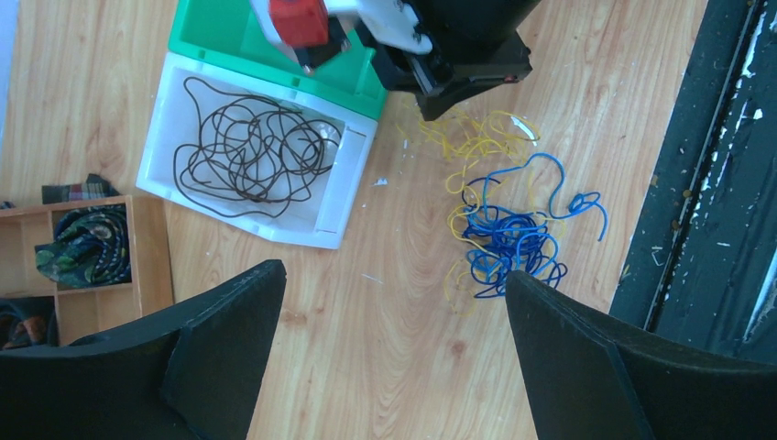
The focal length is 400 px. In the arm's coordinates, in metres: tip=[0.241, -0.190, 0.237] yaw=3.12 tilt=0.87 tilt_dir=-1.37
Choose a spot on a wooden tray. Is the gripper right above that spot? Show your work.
Wooden tray: at (95, 309)
Going straight down, the gripper lands at: (456, 237)
Offset right in the image ≈ -0.388 m
Offset up in the image ≈ -0.091 m
Image right, in the arm's axes = (cos(yaw), sin(yaw)) = (cos(3.12), sin(3.12)) = (-1.000, 0.022)
Image up, in the arm's axes = (-sin(yaw), cos(yaw)) = (-0.022, -1.000)
Move = offset right · image right + offset up · image up = -0.388 · (-1.000, 0.022) + (-0.091) · (-0.022, -1.000) = (0.390, 0.082) m
New position = tip + move = (0.241, -0.190) + (0.390, 0.082) = (0.631, -0.108) m
Length of the move = √(0.390² + 0.082²) = 0.399 m
Lined up (within 0.02 m)? 0.399 ≥ 0.02, so no
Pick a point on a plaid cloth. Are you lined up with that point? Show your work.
Plaid cloth: at (82, 261)
Going straight down, the gripper lands at: (456, 237)
Offset right in the image ≈ -0.345 m
Offset up in the image ≈ -0.031 m
Image right, in the arm's axes = (cos(yaw), sin(yaw)) = (cos(3.12), sin(3.12)) = (-1.000, 0.022)
Image up, in the arm's axes = (-sin(yaw), cos(yaw)) = (-0.022, -1.000)
Move = offset right · image right + offset up · image up = -0.345 · (-1.000, 0.022) + (-0.031) · (-0.022, -1.000) = (0.346, 0.023) m
New position = tip + move = (0.241, -0.190) + (0.346, 0.023) = (0.587, -0.167) m
Length of the move = √(0.346² + 0.023²) = 0.347 m
Lined up (within 0.02 m)? 0.347 ≥ 0.02, so no
